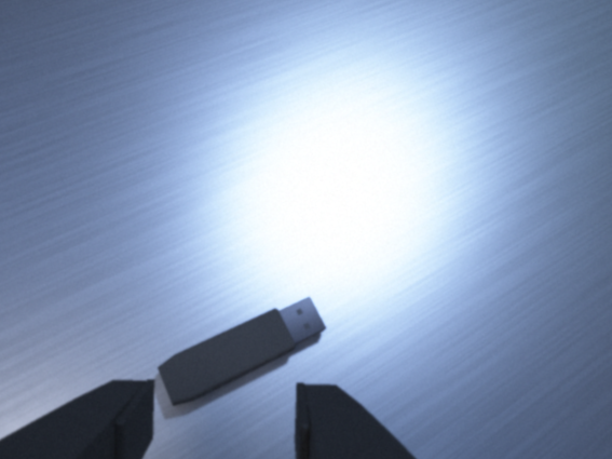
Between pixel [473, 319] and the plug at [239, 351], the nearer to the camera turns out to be the plug at [239, 351].
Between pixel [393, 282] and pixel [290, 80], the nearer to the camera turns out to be pixel [393, 282].
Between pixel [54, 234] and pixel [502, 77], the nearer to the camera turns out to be pixel [54, 234].
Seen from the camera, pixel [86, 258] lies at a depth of 16.9 cm.
